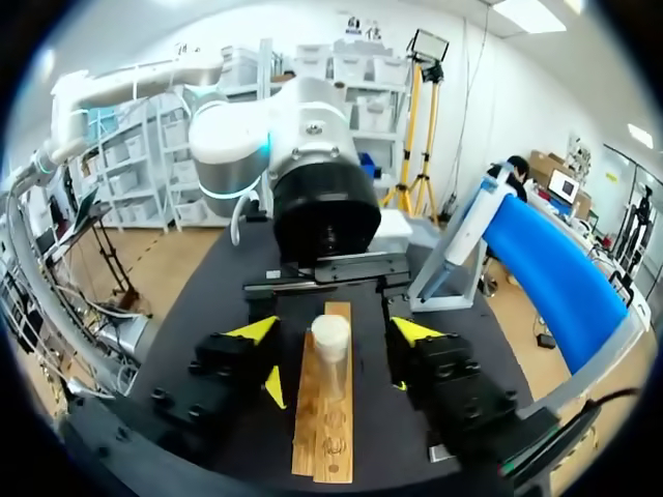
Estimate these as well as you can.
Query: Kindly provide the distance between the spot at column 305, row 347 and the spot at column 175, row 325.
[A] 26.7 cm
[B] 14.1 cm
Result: [A]
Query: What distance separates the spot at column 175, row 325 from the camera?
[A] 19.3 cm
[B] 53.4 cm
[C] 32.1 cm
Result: [C]
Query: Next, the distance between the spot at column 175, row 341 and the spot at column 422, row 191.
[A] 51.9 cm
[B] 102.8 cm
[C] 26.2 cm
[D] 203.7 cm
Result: [D]
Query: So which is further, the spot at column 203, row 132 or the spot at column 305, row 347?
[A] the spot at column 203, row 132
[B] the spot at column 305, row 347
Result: [B]
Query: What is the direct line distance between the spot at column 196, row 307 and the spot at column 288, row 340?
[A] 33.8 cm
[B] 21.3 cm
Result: [B]
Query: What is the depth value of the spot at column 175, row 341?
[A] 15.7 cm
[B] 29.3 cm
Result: [B]
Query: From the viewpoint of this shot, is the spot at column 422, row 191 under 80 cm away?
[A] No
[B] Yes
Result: [A]
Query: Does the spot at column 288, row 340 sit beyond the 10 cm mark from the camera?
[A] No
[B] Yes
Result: [B]
